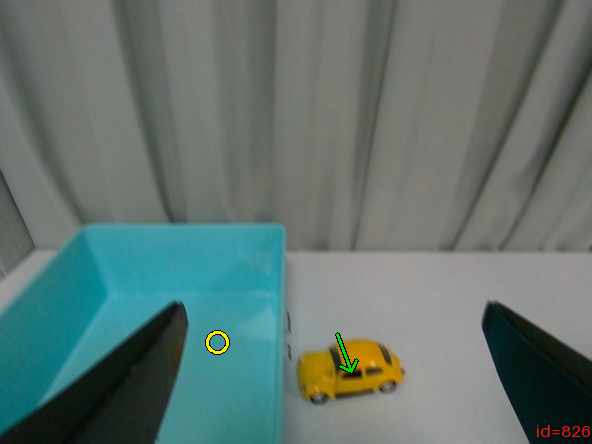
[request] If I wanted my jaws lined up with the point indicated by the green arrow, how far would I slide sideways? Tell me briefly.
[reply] 4.3 centimetres right, roughly.
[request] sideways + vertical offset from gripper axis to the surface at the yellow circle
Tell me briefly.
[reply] 9.6 centimetres left and 25.0 centimetres down.
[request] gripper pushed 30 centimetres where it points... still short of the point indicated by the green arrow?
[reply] No.
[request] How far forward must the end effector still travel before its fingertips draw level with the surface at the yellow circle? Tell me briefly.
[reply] 21.7 centimetres forward.
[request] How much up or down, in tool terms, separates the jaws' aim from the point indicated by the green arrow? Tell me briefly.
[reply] Around 22.1 centimetres down, I think.
